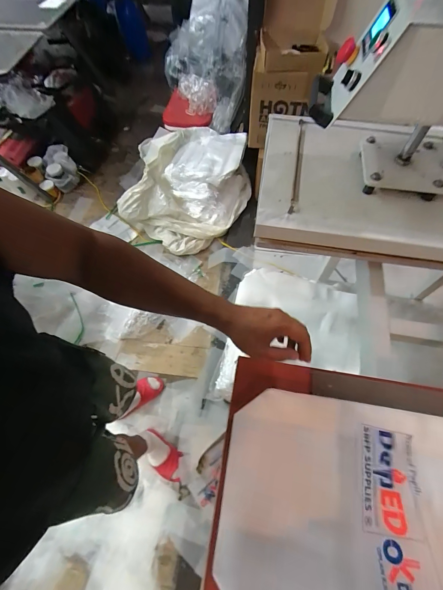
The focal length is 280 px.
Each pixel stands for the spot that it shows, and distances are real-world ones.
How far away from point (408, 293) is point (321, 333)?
0.62 metres

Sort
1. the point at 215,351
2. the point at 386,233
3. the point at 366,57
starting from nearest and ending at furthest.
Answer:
the point at 366,57, the point at 386,233, the point at 215,351

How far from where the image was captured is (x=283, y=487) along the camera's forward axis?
0.41 meters

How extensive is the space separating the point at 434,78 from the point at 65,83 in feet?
8.33

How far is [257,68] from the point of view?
1323mm

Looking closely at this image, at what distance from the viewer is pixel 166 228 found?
1738 mm

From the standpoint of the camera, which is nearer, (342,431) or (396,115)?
(342,431)

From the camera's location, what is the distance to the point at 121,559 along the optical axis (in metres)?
1.09

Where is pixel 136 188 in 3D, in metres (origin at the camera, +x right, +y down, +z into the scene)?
(-0.480, -0.601, 1.568)

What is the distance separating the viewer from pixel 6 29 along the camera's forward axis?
1.37m

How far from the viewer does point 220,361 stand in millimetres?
990

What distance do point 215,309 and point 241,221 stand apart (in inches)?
56.77

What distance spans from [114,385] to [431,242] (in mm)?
856

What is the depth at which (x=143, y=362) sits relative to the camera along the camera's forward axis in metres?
1.46

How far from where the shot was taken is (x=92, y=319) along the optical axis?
1.59m

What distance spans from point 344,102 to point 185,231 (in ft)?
4.29

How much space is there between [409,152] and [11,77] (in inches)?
102.06

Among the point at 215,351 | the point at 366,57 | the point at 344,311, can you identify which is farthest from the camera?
the point at 215,351

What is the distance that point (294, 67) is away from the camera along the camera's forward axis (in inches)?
48.81

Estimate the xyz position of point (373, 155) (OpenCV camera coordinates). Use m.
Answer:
(0.375, -0.343, 0.684)

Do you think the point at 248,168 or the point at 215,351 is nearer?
the point at 215,351

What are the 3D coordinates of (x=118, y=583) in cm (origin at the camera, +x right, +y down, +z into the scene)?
(-38.9, 108.8, 104.8)

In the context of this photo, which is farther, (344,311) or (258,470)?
(344,311)
